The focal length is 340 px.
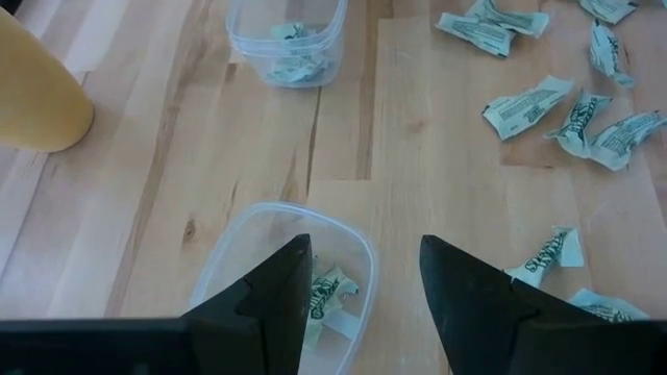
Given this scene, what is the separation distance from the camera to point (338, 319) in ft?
0.662

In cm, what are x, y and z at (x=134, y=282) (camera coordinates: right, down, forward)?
(-13.9, 6.3, 23.0)

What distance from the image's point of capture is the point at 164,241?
0.240 meters

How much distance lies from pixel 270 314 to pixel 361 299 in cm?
15.2

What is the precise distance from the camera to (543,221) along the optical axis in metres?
0.209

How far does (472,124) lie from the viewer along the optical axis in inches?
9.54

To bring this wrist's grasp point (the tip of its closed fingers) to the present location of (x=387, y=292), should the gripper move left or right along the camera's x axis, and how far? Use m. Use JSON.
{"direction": "right", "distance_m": 0.021}

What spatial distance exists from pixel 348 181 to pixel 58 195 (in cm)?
23.3

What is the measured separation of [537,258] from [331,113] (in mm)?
170

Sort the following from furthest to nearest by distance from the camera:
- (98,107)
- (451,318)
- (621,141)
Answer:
(98,107) → (621,141) → (451,318)

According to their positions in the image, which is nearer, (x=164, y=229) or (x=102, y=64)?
(x=164, y=229)

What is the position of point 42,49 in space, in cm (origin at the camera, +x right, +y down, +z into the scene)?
(-21.5, -10.4, 24.5)

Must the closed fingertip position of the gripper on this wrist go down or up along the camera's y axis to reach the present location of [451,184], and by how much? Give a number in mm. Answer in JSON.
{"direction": "up", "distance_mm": 23}

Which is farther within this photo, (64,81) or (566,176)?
(64,81)

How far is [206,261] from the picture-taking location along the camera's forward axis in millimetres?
229

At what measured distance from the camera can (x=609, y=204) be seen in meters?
0.208

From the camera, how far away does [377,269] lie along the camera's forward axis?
0.696 feet

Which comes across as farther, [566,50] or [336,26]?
[566,50]

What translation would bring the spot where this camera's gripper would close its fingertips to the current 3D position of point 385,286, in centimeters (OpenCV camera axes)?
(2.0, 4.0, 9.8)

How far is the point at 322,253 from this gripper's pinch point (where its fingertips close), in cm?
11.5

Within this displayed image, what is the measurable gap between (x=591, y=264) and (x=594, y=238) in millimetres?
17

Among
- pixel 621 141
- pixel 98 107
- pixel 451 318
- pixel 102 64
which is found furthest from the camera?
pixel 102 64

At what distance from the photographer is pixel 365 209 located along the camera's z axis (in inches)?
8.99

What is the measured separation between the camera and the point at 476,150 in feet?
0.767

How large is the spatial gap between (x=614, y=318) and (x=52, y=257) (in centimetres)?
36.4

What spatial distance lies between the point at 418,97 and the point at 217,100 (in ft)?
0.541

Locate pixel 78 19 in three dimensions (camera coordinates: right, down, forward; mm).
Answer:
(-270, -180, 350)
